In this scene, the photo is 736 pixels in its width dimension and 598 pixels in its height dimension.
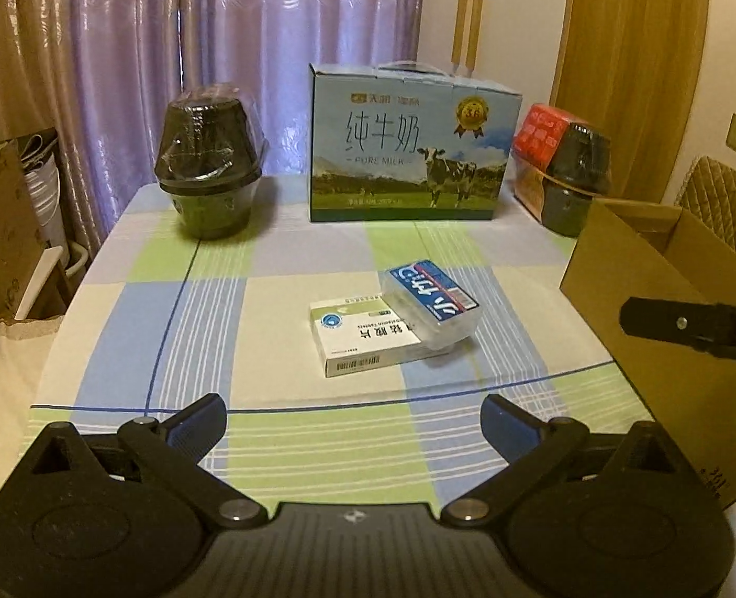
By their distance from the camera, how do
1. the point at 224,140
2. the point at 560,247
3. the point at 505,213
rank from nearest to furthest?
1. the point at 224,140
2. the point at 560,247
3. the point at 505,213

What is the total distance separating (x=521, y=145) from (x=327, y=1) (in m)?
0.971

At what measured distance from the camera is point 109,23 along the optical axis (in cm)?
85.7

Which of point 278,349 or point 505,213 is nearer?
point 278,349

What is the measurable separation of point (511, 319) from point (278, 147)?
1.224m

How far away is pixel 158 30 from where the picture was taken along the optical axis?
0.939 m

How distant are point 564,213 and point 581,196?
0.043m

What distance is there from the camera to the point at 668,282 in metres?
0.281

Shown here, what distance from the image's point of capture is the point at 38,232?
929mm

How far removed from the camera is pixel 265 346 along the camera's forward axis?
34.4 centimetres

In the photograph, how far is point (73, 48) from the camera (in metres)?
0.846

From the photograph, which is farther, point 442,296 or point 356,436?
point 442,296

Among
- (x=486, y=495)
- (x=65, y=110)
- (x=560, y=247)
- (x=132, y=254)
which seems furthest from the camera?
(x=65, y=110)

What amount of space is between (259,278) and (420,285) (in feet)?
0.594

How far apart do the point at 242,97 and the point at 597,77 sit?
680mm

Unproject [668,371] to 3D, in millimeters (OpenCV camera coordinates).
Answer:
(287, 67, 287)

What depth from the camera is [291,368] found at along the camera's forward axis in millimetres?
328

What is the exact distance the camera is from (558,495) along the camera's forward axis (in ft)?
0.193

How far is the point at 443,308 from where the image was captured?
1.048ft

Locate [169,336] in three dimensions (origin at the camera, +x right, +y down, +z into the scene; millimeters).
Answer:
(-188, 36, 337)

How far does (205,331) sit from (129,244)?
0.696 ft

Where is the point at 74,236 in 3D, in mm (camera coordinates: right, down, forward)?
(-1192, -260, 1248)

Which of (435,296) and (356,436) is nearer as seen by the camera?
(356,436)
